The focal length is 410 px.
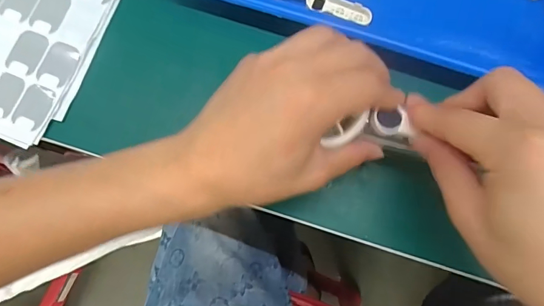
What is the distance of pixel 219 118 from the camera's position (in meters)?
0.22

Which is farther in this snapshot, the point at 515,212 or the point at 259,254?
the point at 259,254

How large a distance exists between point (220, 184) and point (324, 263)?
0.87 metres

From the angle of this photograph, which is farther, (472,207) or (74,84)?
(74,84)

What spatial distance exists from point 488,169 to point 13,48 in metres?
0.33

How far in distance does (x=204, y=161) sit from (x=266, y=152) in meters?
0.03

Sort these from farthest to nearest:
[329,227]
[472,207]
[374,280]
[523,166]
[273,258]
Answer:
[374,280]
[273,258]
[329,227]
[472,207]
[523,166]

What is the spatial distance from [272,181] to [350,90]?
0.06m

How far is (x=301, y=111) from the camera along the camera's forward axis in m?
0.20

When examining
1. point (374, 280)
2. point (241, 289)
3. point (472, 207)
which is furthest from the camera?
point (374, 280)

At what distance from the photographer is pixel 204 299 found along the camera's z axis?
443 mm

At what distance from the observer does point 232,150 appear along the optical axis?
0.690ft

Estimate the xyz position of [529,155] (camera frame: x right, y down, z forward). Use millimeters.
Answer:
(111, 1, 177)

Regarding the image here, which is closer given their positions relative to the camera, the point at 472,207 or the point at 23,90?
the point at 472,207

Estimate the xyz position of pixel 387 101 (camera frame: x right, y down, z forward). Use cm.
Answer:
(6.6, -2.9, 23.5)

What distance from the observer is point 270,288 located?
49.3 centimetres

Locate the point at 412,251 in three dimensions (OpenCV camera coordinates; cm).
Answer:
(9.3, 6.5, 27.5)

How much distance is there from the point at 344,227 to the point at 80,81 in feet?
0.73

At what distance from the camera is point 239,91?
221 mm

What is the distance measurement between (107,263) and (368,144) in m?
0.89

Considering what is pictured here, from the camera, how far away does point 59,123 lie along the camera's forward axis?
11.99 inches

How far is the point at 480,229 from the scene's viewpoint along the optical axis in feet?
0.64

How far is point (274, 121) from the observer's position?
203mm
